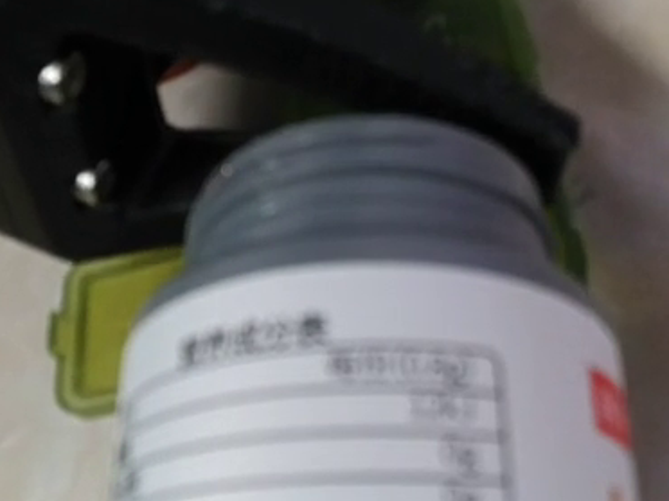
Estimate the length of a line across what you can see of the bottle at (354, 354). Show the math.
Actual size ≈ 4.5 cm
Edges: (126, 354), (617, 354)
Size in pixels = 617 - 126 = 491 px
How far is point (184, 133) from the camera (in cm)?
14.0
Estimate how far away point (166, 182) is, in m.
0.13
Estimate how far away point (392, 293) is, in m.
0.07
